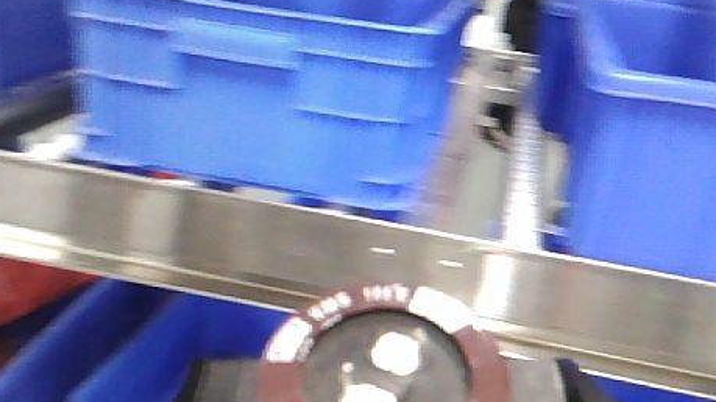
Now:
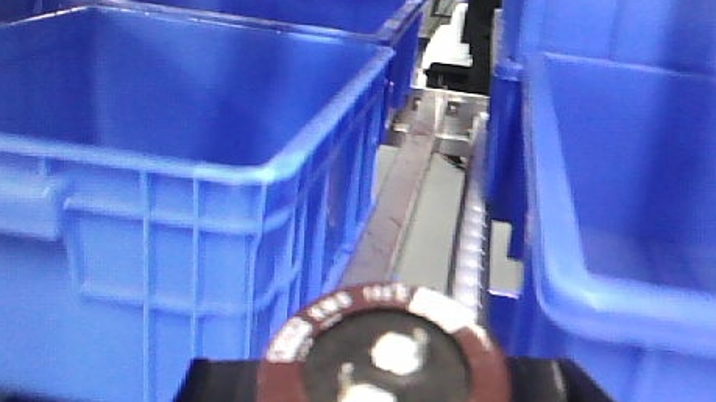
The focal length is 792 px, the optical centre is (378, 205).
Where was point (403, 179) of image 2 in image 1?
[461, 125]
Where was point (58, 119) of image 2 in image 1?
hidden
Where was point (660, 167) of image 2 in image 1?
hidden
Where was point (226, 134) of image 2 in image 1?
hidden
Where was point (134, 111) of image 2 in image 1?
hidden
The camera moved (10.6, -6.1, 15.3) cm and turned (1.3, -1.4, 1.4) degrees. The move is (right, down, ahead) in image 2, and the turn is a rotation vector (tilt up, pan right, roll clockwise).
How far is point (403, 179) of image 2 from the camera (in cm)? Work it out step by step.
In image 1: (461, 125)
Lens distortion: small
Without the rotation = (461, 125) rotated by (-1.3, 1.4, -1.4) degrees = (479, 141)
Disparity in x = 479 − 403 = 76 px
Pixels from centre = 479 − 378 = 101 px
Depth = (focal length × move right − pixels from centre × move ahead) / disparity = (792 × 10.6 − 101 × 15.3) / 76 = (8395.2 − 1545.3) / 76 = 6849.9 / 76 = 90.1 cm
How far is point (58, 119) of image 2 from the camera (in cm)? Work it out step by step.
In image 1: hidden, so can't triangulate
Depth by eye ≈ 72.9 cm
